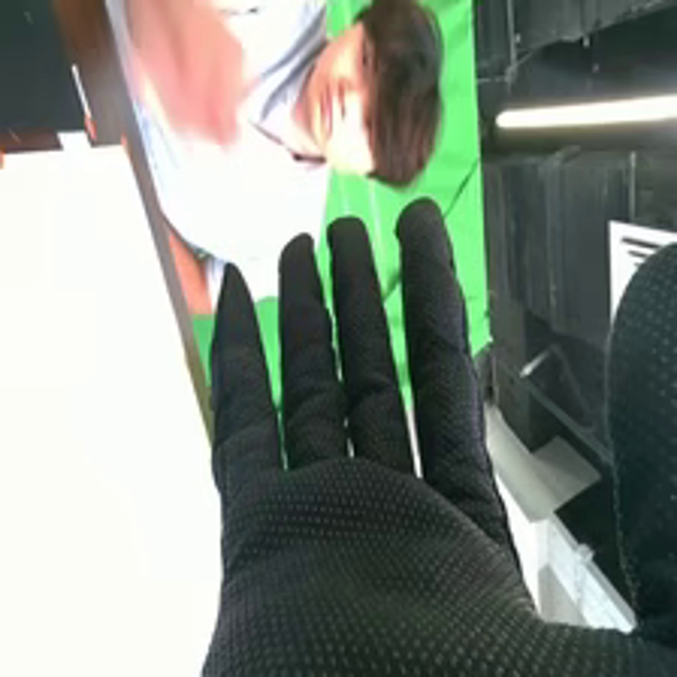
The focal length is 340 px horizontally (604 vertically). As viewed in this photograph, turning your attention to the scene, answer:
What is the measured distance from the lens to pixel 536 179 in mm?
2585

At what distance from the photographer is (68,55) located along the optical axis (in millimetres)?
288

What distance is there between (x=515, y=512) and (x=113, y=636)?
3.884 meters

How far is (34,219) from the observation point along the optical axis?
21.3 centimetres

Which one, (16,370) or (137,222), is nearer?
(16,370)

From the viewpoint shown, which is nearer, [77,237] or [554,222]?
[77,237]

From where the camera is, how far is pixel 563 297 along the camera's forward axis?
2583 mm

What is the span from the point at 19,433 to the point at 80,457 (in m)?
0.039

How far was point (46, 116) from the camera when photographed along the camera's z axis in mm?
245

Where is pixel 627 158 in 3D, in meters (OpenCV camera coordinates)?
(1.636, -0.573, 1.942)

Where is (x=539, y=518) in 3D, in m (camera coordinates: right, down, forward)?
(1.923, 1.002, 3.304)

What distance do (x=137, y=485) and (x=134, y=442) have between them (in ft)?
0.064

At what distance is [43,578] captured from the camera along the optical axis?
173 mm

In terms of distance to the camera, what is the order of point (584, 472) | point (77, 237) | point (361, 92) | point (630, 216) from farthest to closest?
point (584, 472) > point (630, 216) > point (361, 92) > point (77, 237)

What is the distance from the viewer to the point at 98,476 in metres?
0.223

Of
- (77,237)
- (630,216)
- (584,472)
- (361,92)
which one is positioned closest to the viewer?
(77,237)

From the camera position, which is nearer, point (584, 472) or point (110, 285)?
point (110, 285)

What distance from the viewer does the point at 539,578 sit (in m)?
3.402

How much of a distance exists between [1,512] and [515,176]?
3.151m

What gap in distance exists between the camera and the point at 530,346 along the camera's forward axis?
131.73 inches

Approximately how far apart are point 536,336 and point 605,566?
121.2cm

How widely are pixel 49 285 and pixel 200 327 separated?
1.205m

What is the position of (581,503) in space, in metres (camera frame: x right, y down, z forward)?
(2.269, 0.893, 3.204)
